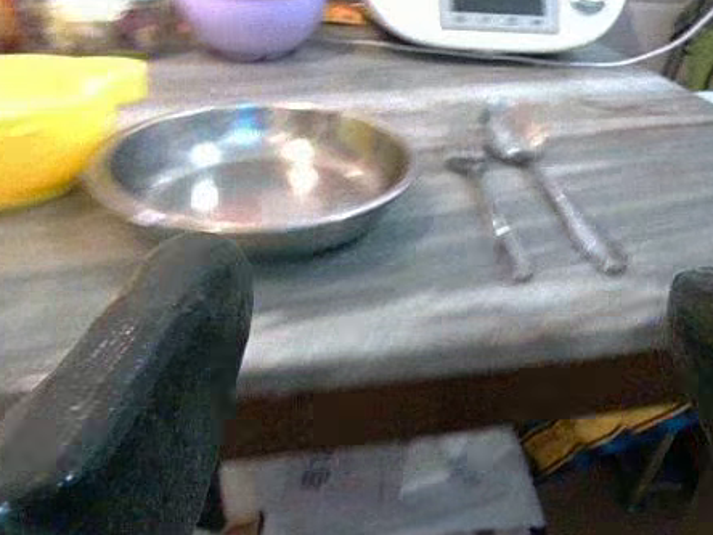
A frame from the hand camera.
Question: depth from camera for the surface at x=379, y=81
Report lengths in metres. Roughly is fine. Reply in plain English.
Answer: From the viewpoint of this photo, the surface at x=379, y=81 is 0.55 meters away.

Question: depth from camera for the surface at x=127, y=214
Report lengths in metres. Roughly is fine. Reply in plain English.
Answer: From the viewpoint of this photo, the surface at x=127, y=214 is 0.29 meters away.

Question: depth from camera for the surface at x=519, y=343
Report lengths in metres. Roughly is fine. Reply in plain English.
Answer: From the viewpoint of this photo, the surface at x=519, y=343 is 0.26 meters away.

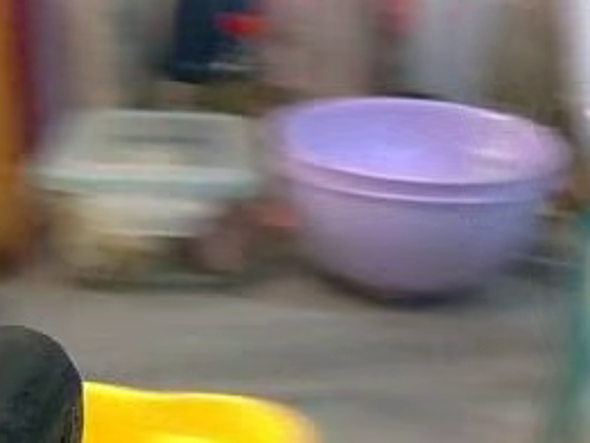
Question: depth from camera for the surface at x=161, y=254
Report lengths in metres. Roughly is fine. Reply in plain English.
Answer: From the viewpoint of this photo, the surface at x=161, y=254 is 0.44 meters away.

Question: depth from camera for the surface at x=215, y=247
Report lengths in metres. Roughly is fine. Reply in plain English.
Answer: From the viewpoint of this photo, the surface at x=215, y=247 is 0.45 meters away.

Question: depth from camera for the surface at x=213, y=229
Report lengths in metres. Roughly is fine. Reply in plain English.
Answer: From the viewpoint of this photo, the surface at x=213, y=229 is 0.44 meters away.

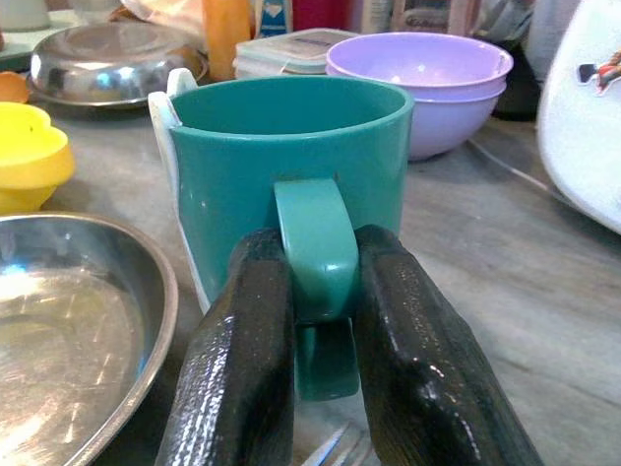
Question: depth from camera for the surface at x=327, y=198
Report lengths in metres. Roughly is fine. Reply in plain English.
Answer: From the viewpoint of this photo, the surface at x=327, y=198 is 0.09 meters away.

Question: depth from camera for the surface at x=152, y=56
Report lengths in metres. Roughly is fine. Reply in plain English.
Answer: From the viewpoint of this photo, the surface at x=152, y=56 is 0.37 meters away.

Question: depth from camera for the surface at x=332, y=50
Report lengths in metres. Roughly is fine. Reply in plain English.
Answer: From the viewpoint of this photo, the surface at x=332, y=50 is 0.31 meters away.

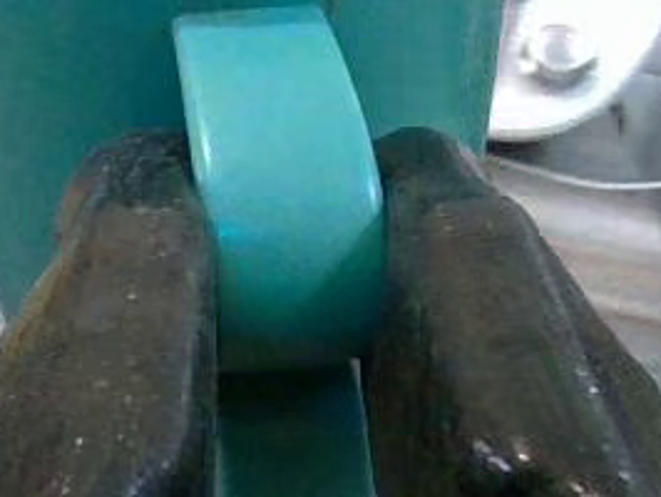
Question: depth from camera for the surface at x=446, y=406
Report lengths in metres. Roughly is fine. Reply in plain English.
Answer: From the viewpoint of this photo, the surface at x=446, y=406 is 0.06 meters away.

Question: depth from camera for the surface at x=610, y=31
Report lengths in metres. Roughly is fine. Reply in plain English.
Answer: From the viewpoint of this photo, the surface at x=610, y=31 is 0.60 meters away.

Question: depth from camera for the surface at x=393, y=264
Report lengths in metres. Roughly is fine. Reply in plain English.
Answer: From the viewpoint of this photo, the surface at x=393, y=264 is 0.08 meters away.

